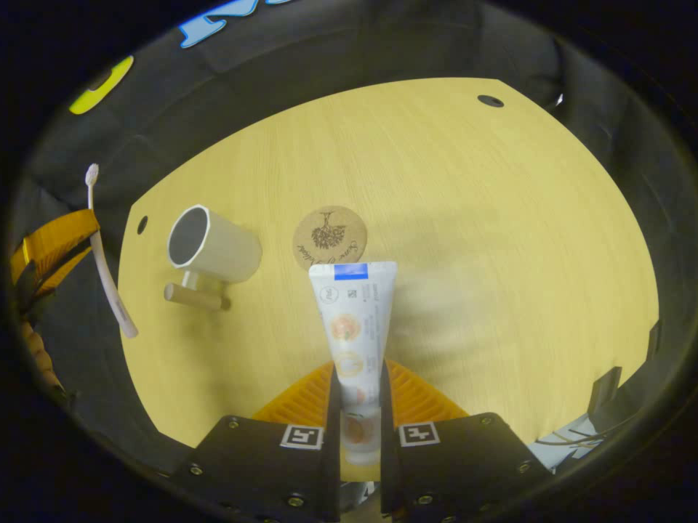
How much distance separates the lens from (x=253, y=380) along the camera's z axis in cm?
25.7

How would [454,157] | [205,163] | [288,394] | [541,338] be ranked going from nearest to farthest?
[288,394], [541,338], [454,157], [205,163]

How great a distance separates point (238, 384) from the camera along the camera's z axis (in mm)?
260

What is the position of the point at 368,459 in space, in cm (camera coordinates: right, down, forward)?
(1.5, 16.8, 11.9)

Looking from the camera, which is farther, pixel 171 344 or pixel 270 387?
pixel 171 344

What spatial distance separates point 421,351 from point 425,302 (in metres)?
0.059

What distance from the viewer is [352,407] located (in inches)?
4.52

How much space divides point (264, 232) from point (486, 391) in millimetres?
361

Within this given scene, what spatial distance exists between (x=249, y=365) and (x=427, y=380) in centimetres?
22.2

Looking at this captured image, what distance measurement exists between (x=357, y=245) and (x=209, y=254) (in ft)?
0.543

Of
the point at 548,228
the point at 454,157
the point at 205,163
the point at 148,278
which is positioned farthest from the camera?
the point at 205,163

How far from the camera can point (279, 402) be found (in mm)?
87

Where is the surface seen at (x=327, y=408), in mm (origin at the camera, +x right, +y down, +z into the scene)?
(-9, 71, 85)

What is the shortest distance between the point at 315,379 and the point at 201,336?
0.933ft

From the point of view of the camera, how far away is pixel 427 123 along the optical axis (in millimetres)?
311

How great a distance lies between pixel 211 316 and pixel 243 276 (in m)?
0.096

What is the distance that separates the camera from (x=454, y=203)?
26.4 cm

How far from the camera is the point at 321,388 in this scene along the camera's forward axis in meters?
0.104

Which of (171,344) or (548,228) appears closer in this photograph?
(548,228)

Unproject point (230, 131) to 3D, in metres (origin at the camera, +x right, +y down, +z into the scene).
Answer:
(-0.281, -0.367, 0.447)

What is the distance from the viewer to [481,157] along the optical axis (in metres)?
0.272

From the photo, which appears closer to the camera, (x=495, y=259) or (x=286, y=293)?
(x=495, y=259)

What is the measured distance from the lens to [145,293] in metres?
0.373
